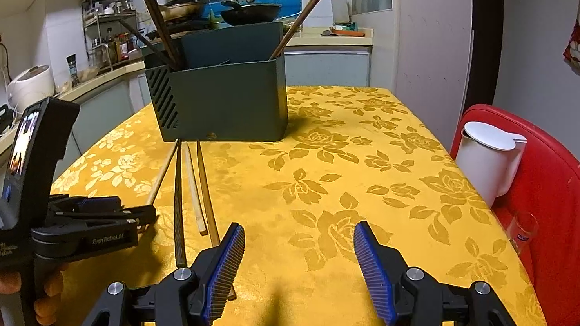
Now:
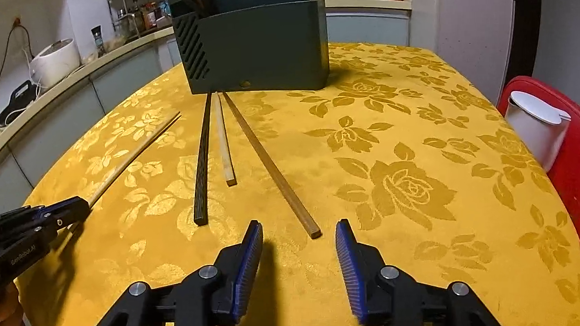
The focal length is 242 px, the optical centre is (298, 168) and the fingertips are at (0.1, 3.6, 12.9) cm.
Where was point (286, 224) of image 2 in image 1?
[249, 267]
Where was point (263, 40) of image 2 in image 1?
[227, 96]
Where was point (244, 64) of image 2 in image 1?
[211, 117]
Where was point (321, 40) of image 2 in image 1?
[279, 95]
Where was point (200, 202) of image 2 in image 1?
[179, 250]
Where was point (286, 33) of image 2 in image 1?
[247, 91]
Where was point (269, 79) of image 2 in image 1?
[233, 131]
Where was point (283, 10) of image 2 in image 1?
[244, 69]
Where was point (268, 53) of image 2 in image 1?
[232, 108]
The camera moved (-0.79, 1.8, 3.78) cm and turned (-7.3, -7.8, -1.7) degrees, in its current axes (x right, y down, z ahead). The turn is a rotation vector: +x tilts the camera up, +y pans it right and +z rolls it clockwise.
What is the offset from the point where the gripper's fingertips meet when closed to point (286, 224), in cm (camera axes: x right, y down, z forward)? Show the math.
Same point in image 1: (249, 267)
Lens distortion: small
Corrected for the turn = (249, 267) rotated by (7.3, 7.8, 1.7) degrees = (282, 230)
Parallax in y = 230 - 224 = 6 px, too small to triangulate
Depth ≈ 14.1 cm
Right of the camera = (x - centre x) * depth / focal length = (286 - 298) * 14.1 / 242 = -0.7 cm
Down from the camera = (y - centre y) * depth / focal length = (224 - 168) * 14.1 / 242 = 3.3 cm
From the fingertips = (right, down, depth) - fingertips = (-0.7, 3.3, 14.1) - (0.1, 3.6, 12.9) = (-0.8, -0.3, 1.2) cm
Between the fingers? maybe
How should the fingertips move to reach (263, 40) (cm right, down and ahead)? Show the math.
Same point in image 1: (227, 96)
Lens distortion: too large to triangulate
Depth ≈ 26.1 cm
Right of the camera ≈ -4.3 cm
Down from the camera ≈ -15.5 cm
From the fingertips = (right, down, depth) - fingertips = (-4.3, -15.5, 26.1) - (0.1, 3.6, 12.9) = (-4.4, -19.1, 13.2) cm
Between the fingers? no
